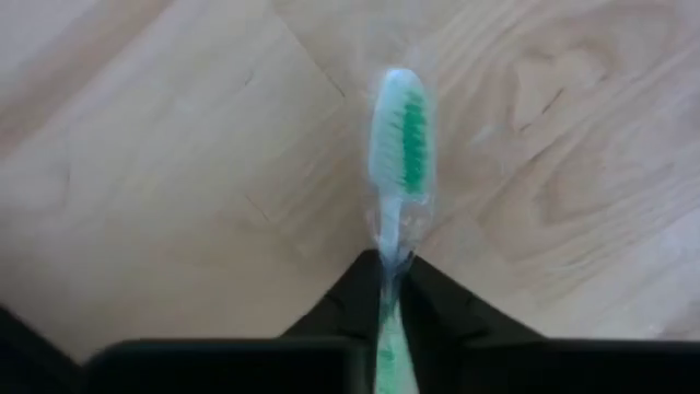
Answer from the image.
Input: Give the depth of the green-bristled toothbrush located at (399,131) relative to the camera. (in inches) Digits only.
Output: 3.7
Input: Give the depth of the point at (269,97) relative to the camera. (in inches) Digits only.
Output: 3.6
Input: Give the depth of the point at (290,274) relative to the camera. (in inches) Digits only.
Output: 4.2
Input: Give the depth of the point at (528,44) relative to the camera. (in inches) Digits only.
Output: 3.5
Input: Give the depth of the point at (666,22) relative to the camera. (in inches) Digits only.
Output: 3.5
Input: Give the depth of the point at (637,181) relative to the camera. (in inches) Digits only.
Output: 4.0
